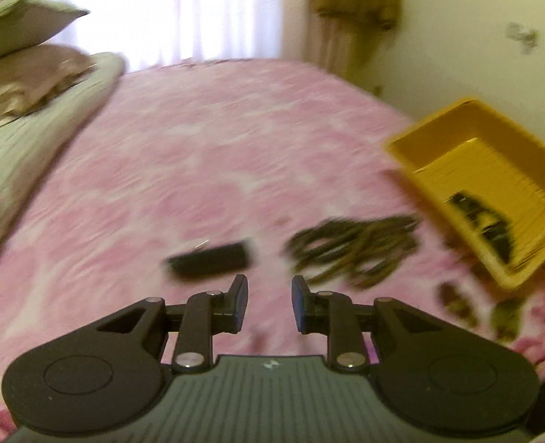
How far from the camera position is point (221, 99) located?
0.656 meters

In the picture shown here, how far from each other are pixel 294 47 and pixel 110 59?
129.0cm

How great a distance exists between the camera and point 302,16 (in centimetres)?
147.1

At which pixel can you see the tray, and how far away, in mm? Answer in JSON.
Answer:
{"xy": [425, 186], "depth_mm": 283}

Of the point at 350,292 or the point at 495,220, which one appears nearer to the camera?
the point at 350,292

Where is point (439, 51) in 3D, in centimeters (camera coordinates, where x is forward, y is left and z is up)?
(114.0, -97.0, 97.0)

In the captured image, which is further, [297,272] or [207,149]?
[207,149]

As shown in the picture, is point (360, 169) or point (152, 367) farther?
point (360, 169)

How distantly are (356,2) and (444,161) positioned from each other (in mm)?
1636

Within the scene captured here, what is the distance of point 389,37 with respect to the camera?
1.484 meters

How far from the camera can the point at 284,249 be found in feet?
0.844

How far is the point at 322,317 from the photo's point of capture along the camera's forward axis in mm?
94

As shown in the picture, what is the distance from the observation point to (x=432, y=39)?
1150mm

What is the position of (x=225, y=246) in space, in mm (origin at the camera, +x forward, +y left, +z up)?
(234, 40, -21)

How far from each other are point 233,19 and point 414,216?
5.739 ft

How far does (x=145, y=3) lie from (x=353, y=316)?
1.906 meters

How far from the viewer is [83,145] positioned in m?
0.421

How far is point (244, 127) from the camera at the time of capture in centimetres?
49.8

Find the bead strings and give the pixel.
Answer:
(356, 249)
